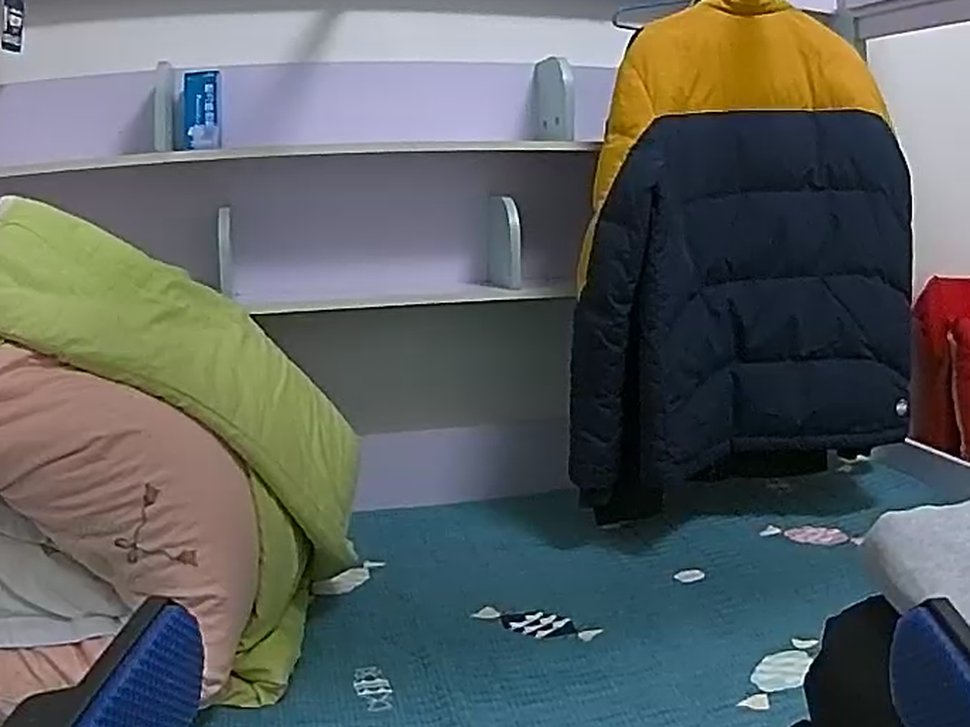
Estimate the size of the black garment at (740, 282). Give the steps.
Real size ≈ 51.8 cm
Opposite edges: (740, 112), (740, 451)
Apparent size = 451 - 112 = 339 px
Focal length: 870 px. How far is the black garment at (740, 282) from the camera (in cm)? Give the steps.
Distance = focal length * real size / apparent size = 870 * 51.8 / 339 = 132.9 cm
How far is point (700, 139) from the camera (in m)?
1.190
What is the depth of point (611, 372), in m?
1.224
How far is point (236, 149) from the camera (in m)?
1.178
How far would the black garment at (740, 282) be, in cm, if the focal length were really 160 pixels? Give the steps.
Distance = focal length * real size / apparent size = 160 * 51.8 / 339 = 24.4 cm
